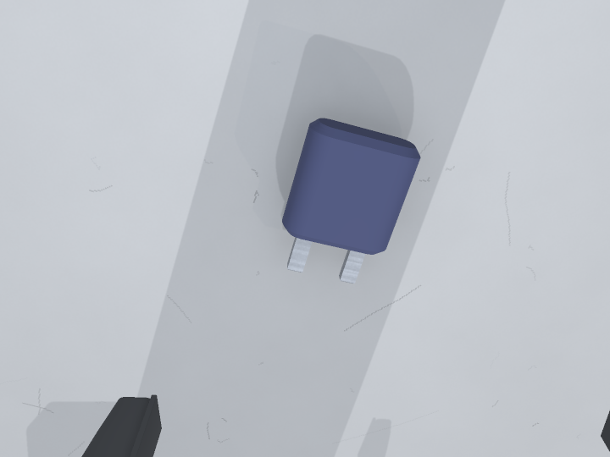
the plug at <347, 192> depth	0.200 m.
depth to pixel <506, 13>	0.195 m.
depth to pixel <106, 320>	0.238 m.
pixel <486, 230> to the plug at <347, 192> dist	0.069 m.
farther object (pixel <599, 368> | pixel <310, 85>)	Pixel <599, 368>.
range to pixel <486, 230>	0.231 m.
